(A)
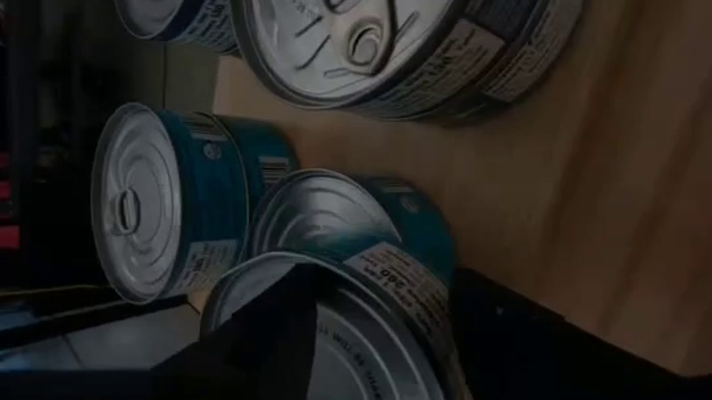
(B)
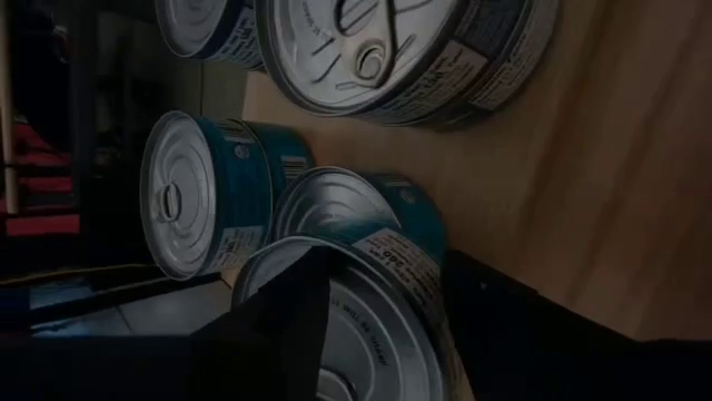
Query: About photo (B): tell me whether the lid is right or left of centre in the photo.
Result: left
